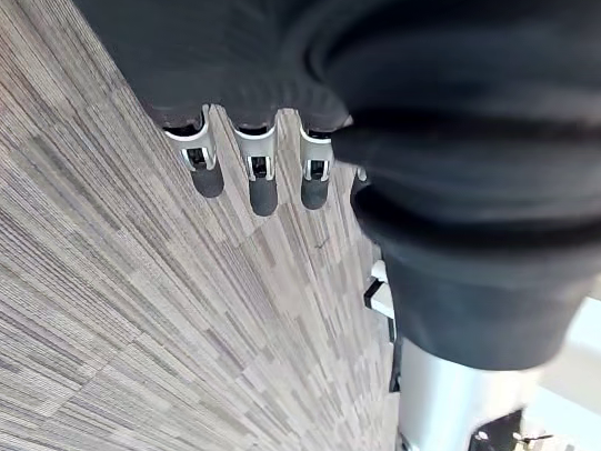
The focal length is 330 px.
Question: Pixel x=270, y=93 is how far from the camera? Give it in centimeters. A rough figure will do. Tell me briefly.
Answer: About 9cm.

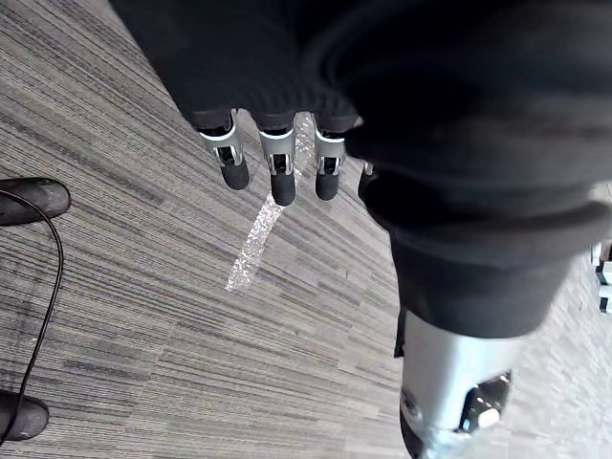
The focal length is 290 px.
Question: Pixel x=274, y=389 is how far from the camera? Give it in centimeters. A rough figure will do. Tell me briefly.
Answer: About 68cm.

